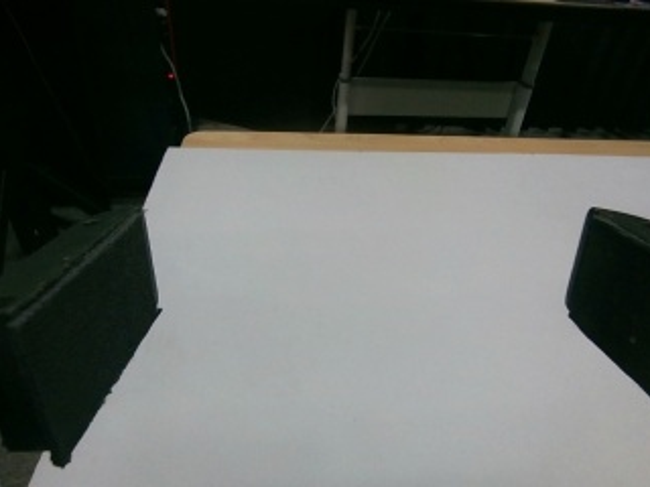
**How do pixel <642, 110> and pixel <200, 270> compare, which is closer to the camera?**
pixel <200, 270>

**What's the distance to pixel <370, 47> from the camera position, in meters?**
roughly 2.04 m

**Is pixel <204, 67> set back farther from the camera than pixel <492, 199>? Return a boolean.**
true

**Give the 3D distance separating pixel <464, 138> and pixel <492, 199>. Answer in meters.**
roughly 0.18 m

**What's the length of the vector from pixel <179, 23> to pixel <642, 110>, in meters?**
roughly 2.59 m

